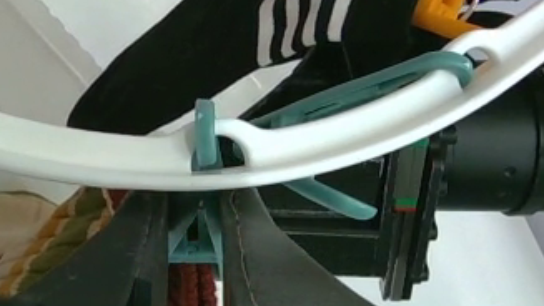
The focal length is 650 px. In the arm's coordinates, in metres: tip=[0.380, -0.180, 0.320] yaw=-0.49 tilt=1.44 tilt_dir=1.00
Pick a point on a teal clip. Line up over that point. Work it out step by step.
Teal clip: pixel (198, 235)
Where the gripper would land: (193, 189)
Offset right in the image ≈ -0.002 m
Offset up in the image ≈ -0.013 m
Image right, in the arm's axes = (cos(yaw), sin(yaw)) = (cos(-0.49), sin(-0.49)) = (0.882, -0.471)
Image up, in the arm's axes = (-sin(yaw), cos(yaw)) = (0.471, 0.882)
Move = offset right × image right + offset up × image up = -0.002 × (0.882, -0.471) + (-0.013) × (0.471, 0.882) = (-0.008, -0.011) m
Target = tip + move = (0.380, -0.180) + (-0.008, -0.011) = (0.372, -0.191) m
Distance to move = √((-0.008)² + (-0.011)²) = 0.014 m
Lined up before moving (within 0.02 m)? 0.014 < 0.02, so yes
